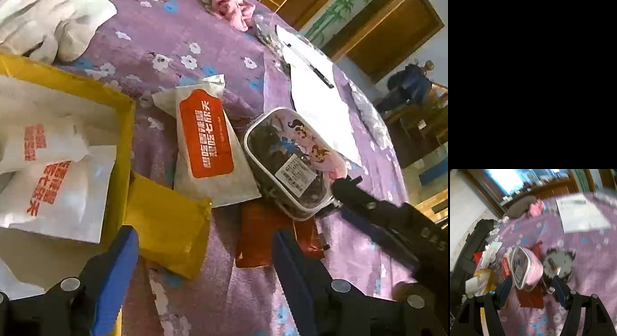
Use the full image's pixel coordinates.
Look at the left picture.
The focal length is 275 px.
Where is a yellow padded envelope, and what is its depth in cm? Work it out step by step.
Position in the image: (167, 223)
Endpoints: (151, 262), (177, 192)
Span in pixels = √((177 − 151)² + (262 − 192)²) = 75 px
True span ≈ 5.3 cm
Depth = focal length × true span / span in pixels = 275 × 5.3 / 75 = 19.4 cm
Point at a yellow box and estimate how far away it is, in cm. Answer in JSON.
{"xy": [123, 143], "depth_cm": 17.8}
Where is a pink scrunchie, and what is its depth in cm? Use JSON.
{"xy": [229, 6], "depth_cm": 41.9}
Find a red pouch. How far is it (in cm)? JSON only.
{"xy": [261, 236], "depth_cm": 22.5}
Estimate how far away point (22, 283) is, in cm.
10.9
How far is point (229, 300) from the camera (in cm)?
20.0
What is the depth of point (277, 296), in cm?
22.4
